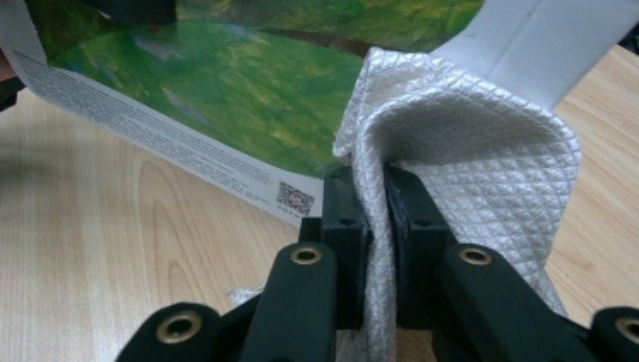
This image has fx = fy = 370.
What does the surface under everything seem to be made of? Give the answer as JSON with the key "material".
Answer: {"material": "wood or wood-look laminate"}
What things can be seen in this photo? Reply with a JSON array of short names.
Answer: ["black gripper", "silvery textured cloth", "green printed packaging or booklet", "wood-grain surface"]
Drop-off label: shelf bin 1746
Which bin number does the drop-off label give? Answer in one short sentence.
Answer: The label gives bin number 1746.
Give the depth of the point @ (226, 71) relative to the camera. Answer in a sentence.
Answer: It's about 107 mm away.
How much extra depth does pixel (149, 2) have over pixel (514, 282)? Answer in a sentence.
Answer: It's 31 mm deeper.
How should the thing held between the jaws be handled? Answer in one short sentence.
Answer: Keep a steady grip on the soft fabric and lift it slowly so it doesn't snag or slip.
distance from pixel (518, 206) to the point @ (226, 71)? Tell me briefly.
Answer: 85 mm
